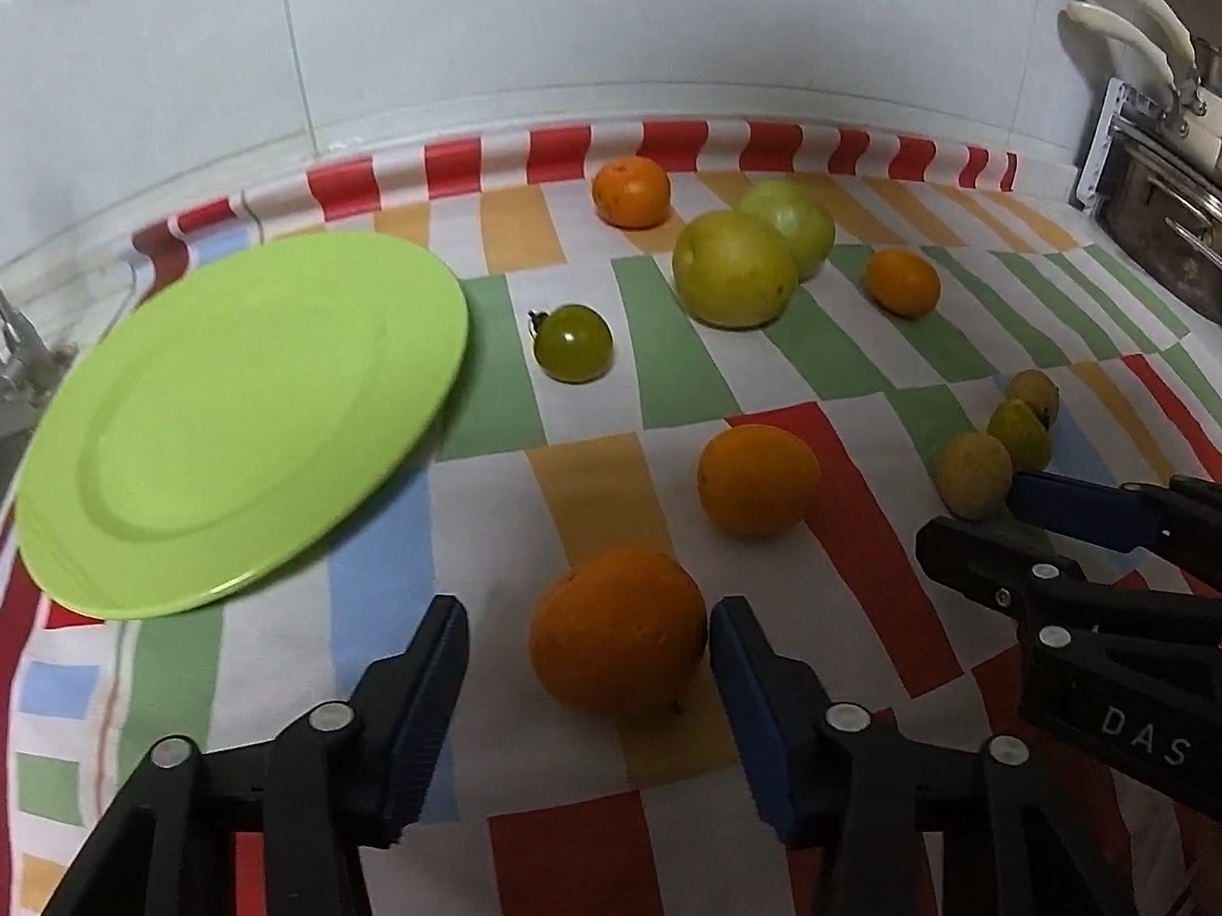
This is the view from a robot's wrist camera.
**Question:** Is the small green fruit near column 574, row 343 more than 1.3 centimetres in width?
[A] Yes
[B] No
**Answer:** [A]

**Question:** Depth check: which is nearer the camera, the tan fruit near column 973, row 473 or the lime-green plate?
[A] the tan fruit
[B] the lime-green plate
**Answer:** [A]

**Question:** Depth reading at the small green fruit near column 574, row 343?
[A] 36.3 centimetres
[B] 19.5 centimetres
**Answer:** [B]

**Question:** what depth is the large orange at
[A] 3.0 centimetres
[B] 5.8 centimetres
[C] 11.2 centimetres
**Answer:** [C]

